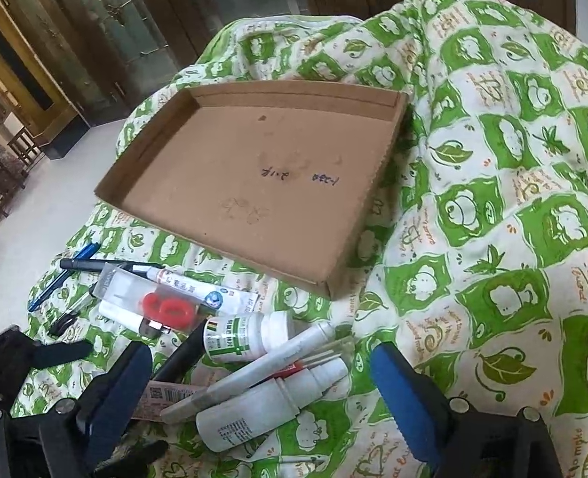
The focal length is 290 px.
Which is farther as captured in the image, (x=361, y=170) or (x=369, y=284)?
(x=361, y=170)

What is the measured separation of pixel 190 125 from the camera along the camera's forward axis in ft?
1.195

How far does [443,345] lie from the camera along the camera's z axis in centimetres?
12.4

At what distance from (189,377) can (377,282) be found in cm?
15.3

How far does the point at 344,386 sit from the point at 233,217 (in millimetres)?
168

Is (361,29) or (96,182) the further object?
(96,182)

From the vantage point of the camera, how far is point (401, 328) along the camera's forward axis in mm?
159

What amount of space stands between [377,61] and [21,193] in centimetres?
333.7

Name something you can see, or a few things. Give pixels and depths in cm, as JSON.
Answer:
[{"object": "white marker", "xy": [258, 379], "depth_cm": 16.0}, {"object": "white spray bottle", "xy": [263, 412], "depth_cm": 14.4}, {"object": "green-labelled pill bottle", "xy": [244, 332], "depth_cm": 17.4}]

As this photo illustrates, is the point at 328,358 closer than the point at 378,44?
Yes

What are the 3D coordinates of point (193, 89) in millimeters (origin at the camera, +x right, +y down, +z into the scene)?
(-137, -218, 359)

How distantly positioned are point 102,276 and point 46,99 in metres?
2.807

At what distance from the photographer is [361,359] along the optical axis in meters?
0.166

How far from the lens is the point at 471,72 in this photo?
0.143 m

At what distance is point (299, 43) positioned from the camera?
260 millimetres

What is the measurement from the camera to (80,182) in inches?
60.04

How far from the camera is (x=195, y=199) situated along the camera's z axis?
0.916ft

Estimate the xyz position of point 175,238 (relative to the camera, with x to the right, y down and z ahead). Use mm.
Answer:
(-113, -2, 263)
